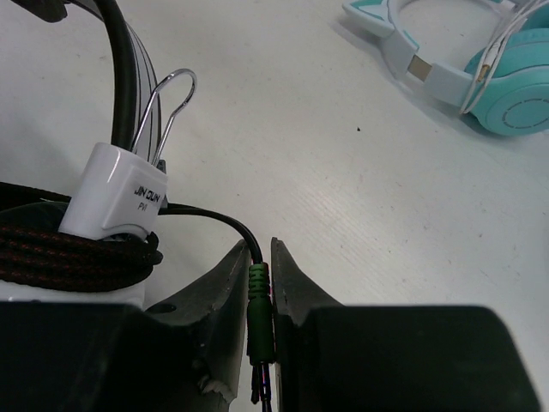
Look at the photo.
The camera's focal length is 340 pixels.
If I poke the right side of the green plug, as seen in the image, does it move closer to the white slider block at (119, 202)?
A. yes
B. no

A.

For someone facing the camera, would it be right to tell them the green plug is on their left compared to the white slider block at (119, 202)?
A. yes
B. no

A.

